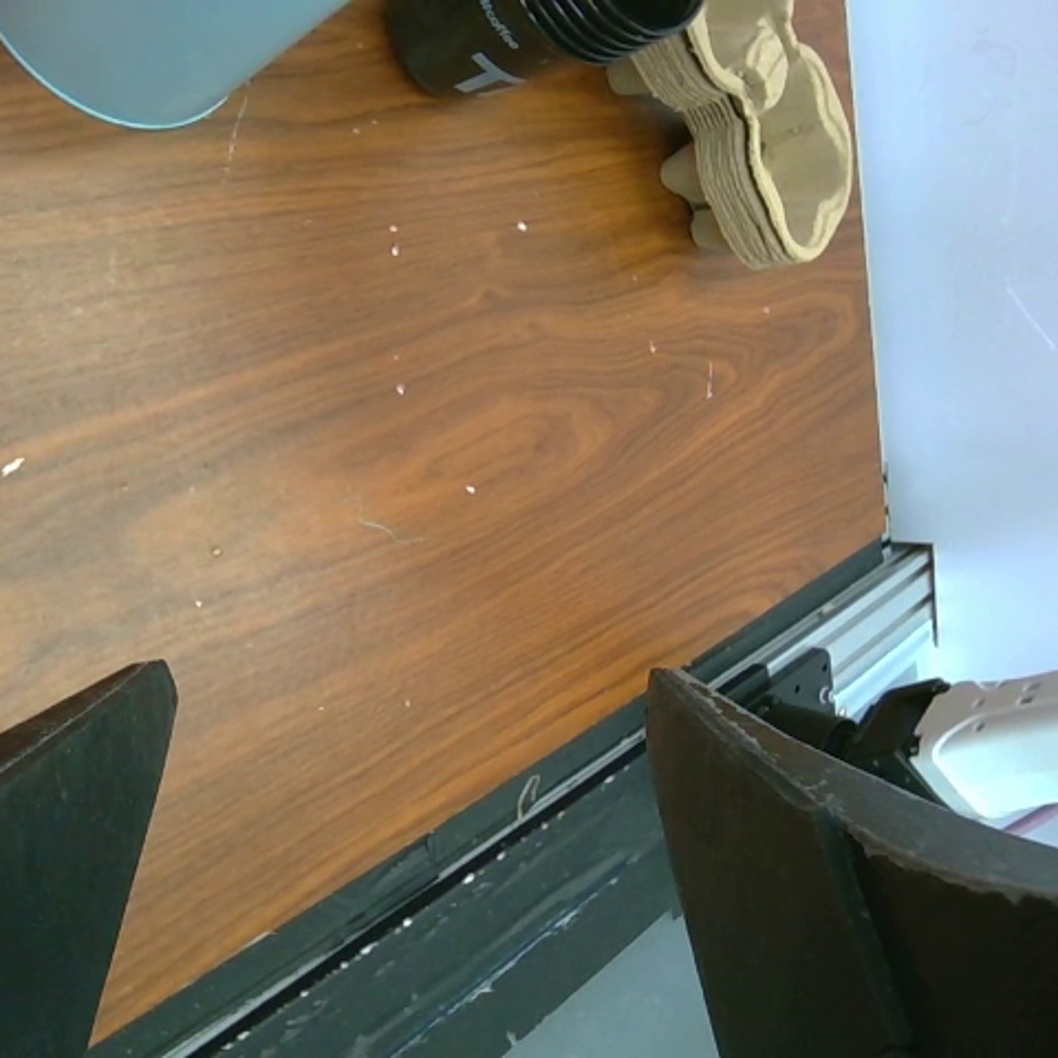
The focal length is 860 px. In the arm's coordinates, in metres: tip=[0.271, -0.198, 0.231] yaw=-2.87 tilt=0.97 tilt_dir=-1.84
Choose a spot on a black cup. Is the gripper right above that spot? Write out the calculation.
Black cup: pixel (461, 45)
Spot straight below the gripper: (68, 574)
Error right in the picture ≈ 0.146 m
Error up in the picture ≈ 0.220 m
Picture right, in the arm's axes = (cos(yaw), sin(yaw)) = (cos(-2.87), sin(-2.87)) = (-0.963, -0.268)
Picture up, in the arm's axes = (-sin(yaw), cos(yaw)) = (0.268, -0.963)
Move = error right × picture right + error up × picture up = 0.146 × (-0.963, -0.268) + 0.220 × (0.268, -0.963) = (-0.082, -0.251) m
Target = tip + move = (0.271, -0.198) + (-0.082, -0.251) = (0.189, -0.449) m
Distance to move = √((-0.082)² + (-0.251)²) = 0.264 m
Lined up (within 0.02 m)? 0.264 ≥ 0.02, so no
